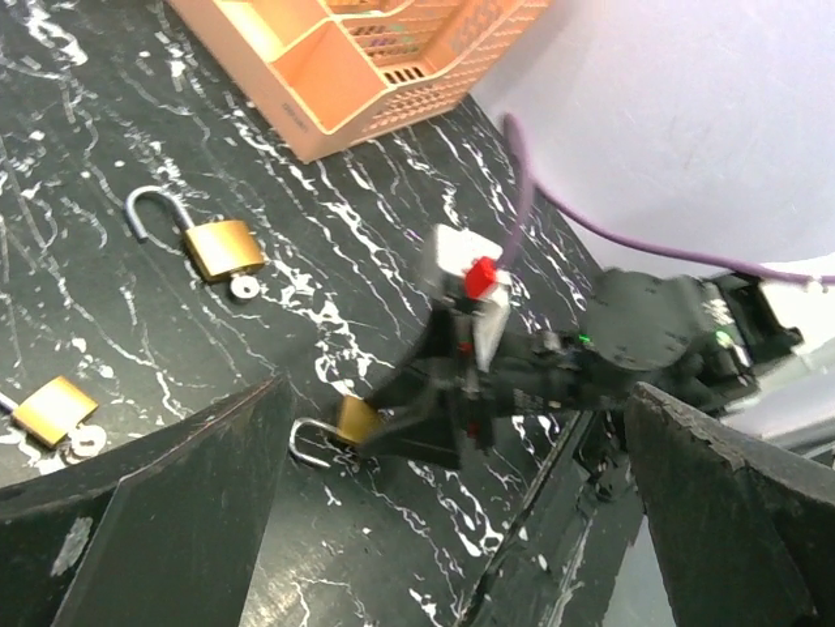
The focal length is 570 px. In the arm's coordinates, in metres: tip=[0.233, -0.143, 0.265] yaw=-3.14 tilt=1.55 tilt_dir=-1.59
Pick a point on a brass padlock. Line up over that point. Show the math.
Brass padlock: pixel (221, 242)
Spot straight below the gripper: (142, 570)
Gap right in the image ≈ -0.025 m, ignoring height (the point only appears right of the landing spot because of the viewpoint)
Gap up in the image ≈ 0.218 m
Image right, in the arm's axes = (cos(yaw), sin(yaw)) = (cos(-3.14), sin(-3.14)) = (-1.000, -0.002)
Image up, in the arm's axes = (-sin(yaw), cos(yaw)) = (0.002, -1.000)
Move = gap right × image right + gap up × image up = -0.025 × (-1.000, -0.002) + 0.218 × (0.002, -1.000) = (0.025, -0.218) m
Target = tip + move = (0.233, -0.143) + (0.025, -0.218) = (0.258, -0.361) m
Length of the move = √(0.025² + (-0.218)²) = 0.219 m
Lined up to begin with (within 0.02 m)? 0.219 ≥ 0.02, so no
